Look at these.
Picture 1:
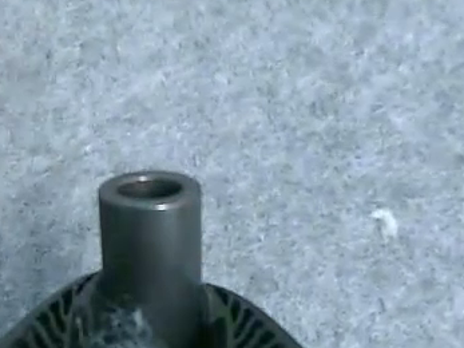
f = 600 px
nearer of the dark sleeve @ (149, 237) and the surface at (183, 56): the dark sleeve @ (149, 237)
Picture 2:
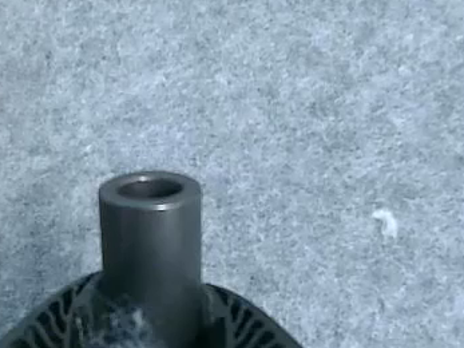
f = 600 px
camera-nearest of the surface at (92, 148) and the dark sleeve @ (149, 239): the dark sleeve @ (149, 239)
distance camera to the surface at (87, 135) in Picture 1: 19.6 centimeters
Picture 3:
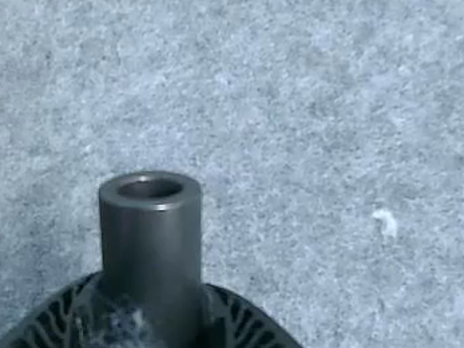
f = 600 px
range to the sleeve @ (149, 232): 10.7 centimeters
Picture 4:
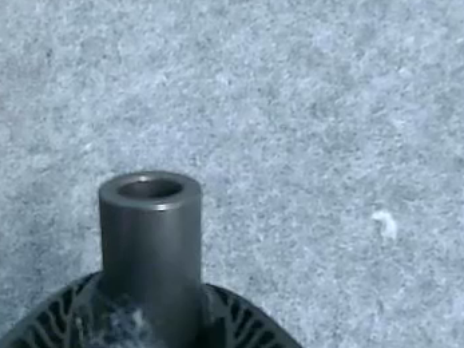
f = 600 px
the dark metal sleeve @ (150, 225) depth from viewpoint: 10.5 centimeters
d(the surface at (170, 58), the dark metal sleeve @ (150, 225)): 10.9 centimeters
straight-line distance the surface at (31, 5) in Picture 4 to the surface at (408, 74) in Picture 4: 13.1 centimeters
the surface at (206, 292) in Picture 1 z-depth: 12.1 centimeters
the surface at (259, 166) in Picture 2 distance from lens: 19.0 centimeters
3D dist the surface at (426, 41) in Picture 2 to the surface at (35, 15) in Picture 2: 13.3 centimeters
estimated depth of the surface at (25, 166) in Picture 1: 19.3 centimeters
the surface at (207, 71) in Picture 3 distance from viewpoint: 20.1 centimeters
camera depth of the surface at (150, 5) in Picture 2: 20.9 centimeters
